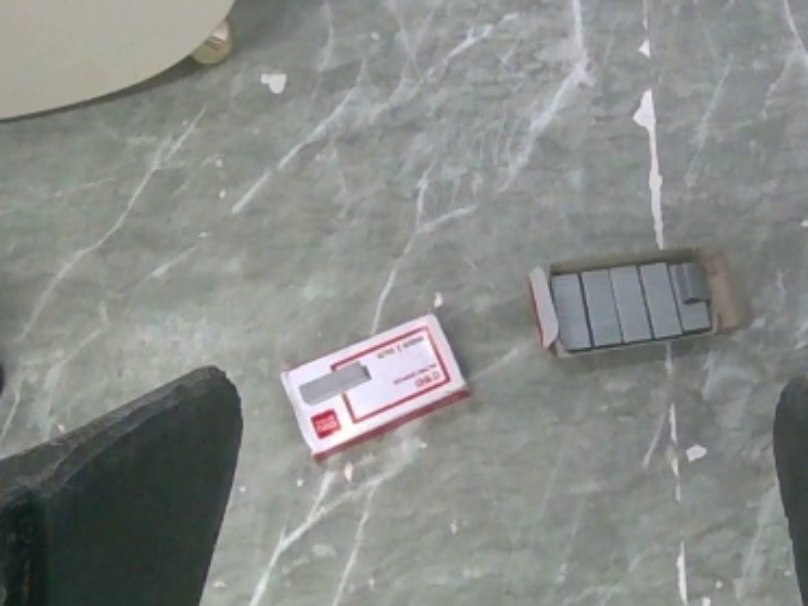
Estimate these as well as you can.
Physically, the box at (385,379) is about 7cm in length.
A grasp on the box at (385,379) requires a jaw opening of about 4cm.
